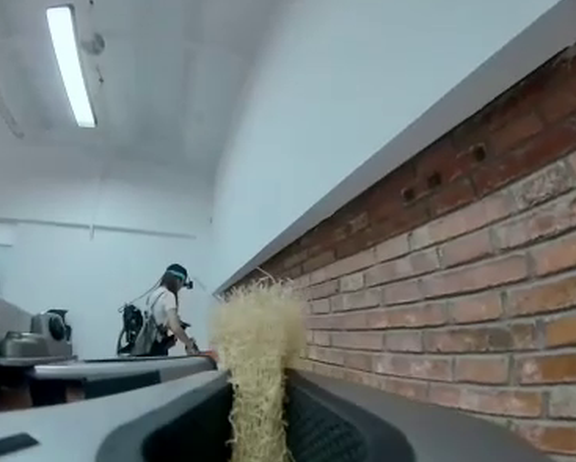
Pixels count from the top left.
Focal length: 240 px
Operator: Tell me the distance between the scrubber at (256, 355) and the spot at pixel (167, 252). Tell me briefly.
Robot: 282.5 centimeters or so.
Operator: Give the depth of the spot at pixel (206, 69) relative to the camera. Tell me briefly.
Robot: Estimated at 186.7 centimeters.
Operator: what depth is the scrubber at (256, 355) at
Tell me briefly.
Robot: 9.3 centimeters or so.
